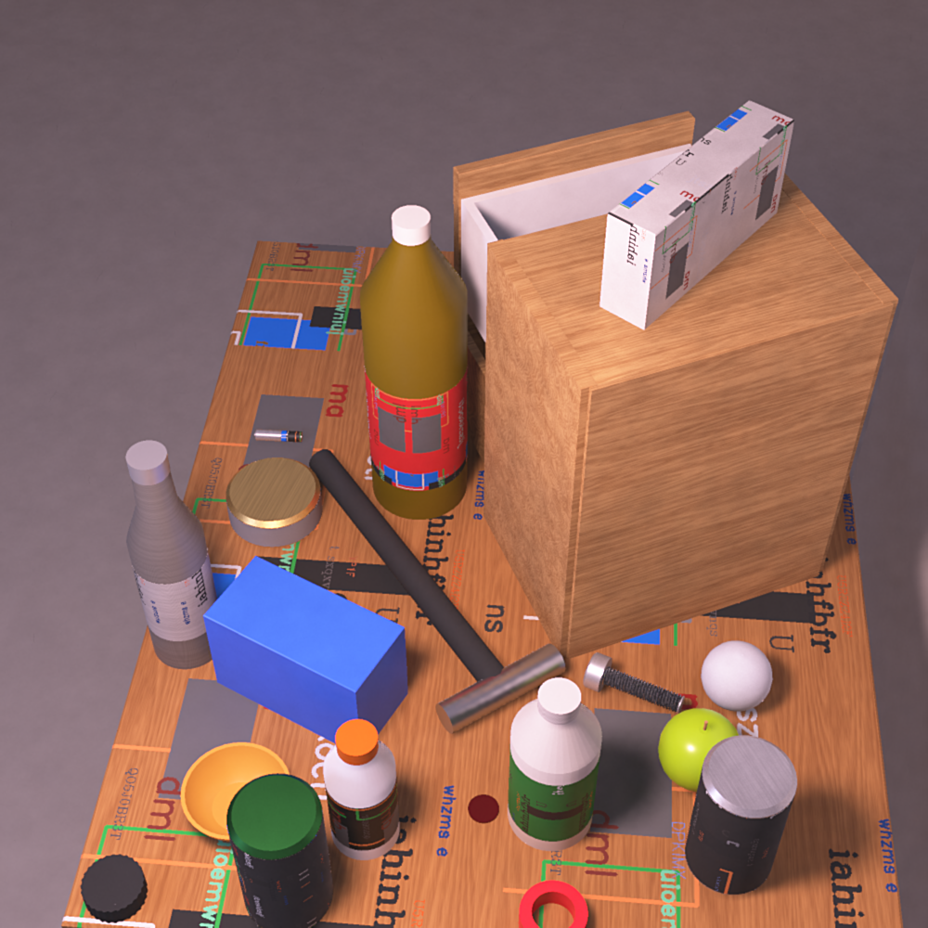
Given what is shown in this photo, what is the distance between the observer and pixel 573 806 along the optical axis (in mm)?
1093

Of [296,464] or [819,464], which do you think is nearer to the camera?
[819,464]

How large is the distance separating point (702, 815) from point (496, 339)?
39.5 centimetres

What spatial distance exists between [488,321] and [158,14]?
8.583 ft

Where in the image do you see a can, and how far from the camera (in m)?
[740, 814], 1.024 m

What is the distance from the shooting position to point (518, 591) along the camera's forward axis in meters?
1.304

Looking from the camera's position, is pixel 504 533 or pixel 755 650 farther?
pixel 504 533

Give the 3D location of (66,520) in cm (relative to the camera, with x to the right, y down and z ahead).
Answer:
(-65.3, 9.2, 244.8)

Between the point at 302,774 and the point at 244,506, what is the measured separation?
26.2 centimetres

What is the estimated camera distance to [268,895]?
1042mm

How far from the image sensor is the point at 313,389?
147.6cm

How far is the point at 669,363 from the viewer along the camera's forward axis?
104.1cm

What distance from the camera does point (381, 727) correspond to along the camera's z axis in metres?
1.205

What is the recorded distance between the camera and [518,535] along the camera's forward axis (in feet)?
4.175

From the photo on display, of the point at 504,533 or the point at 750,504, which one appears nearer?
the point at 750,504

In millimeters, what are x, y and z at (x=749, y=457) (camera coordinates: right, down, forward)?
(220, -5, 1149)

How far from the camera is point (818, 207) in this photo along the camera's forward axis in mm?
3009

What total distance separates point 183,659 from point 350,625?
6.54 inches
